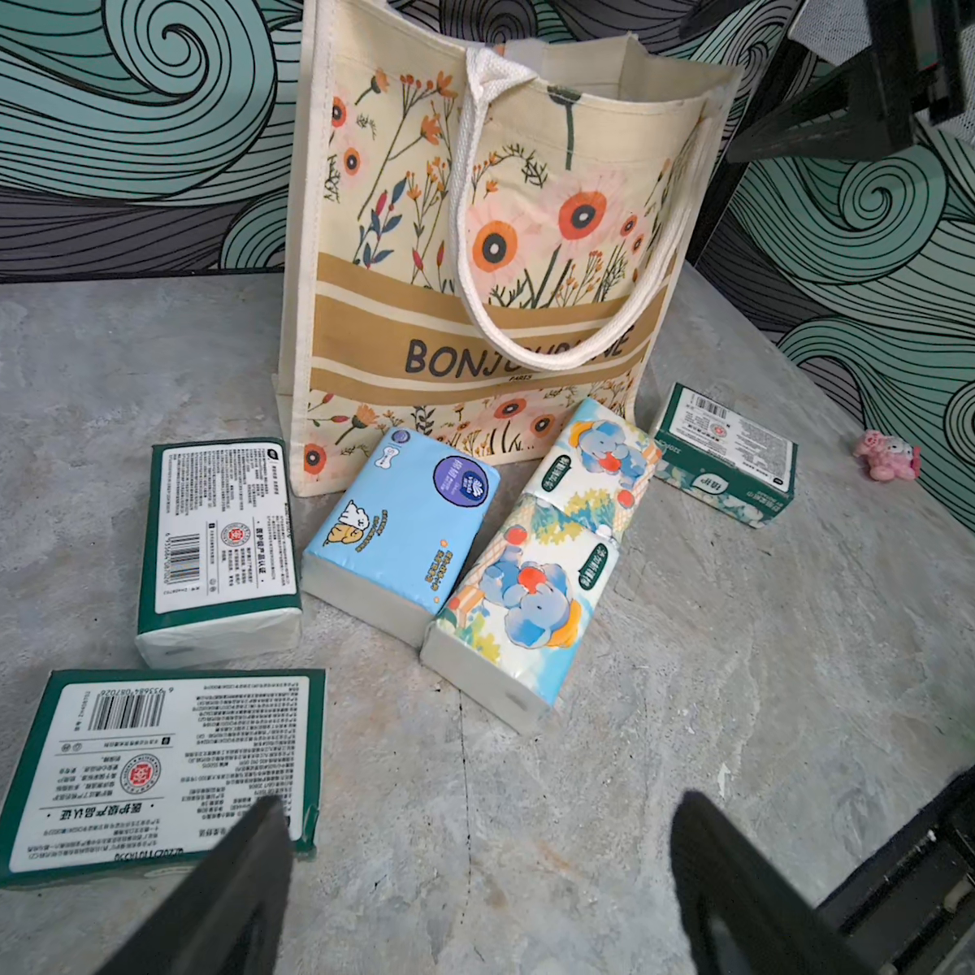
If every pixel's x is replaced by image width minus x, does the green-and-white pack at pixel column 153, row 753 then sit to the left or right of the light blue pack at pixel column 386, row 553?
Right
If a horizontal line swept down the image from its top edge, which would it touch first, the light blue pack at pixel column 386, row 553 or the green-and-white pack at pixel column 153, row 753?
The light blue pack
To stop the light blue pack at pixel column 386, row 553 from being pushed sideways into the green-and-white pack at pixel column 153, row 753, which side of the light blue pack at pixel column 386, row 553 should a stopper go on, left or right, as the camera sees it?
Left
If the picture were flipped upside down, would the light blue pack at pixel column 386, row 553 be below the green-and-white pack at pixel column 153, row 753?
Yes
